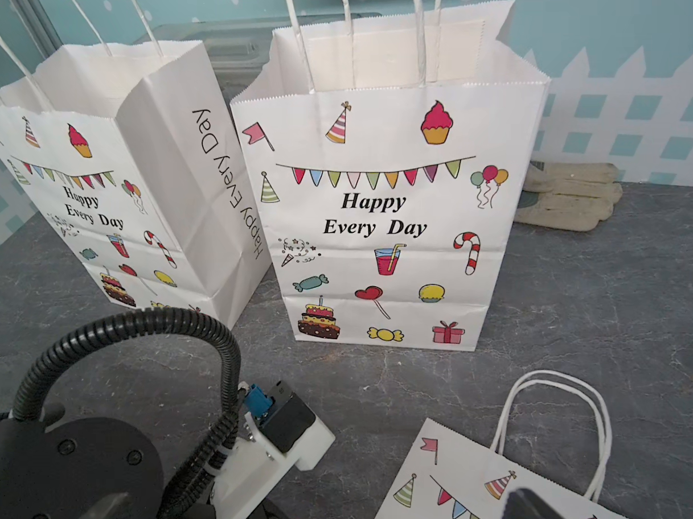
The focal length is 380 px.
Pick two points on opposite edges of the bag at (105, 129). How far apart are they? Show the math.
Physical size ≈ 25.2 cm
Edges: (24, 190), (206, 54)
Size in the image = √((206 − 24)² + (190 − 54)²) = 227 px
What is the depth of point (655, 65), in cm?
47.7
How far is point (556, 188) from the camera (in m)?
0.556
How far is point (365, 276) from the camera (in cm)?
37.2
